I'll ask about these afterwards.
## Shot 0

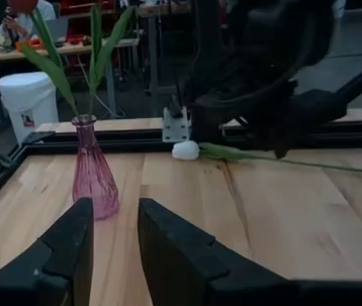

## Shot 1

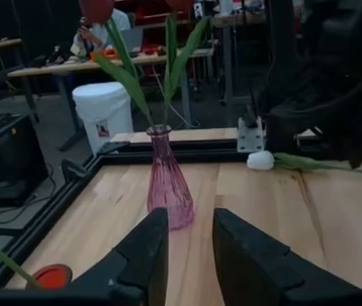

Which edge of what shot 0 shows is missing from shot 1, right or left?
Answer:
right
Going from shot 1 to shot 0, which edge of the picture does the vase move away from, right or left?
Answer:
right
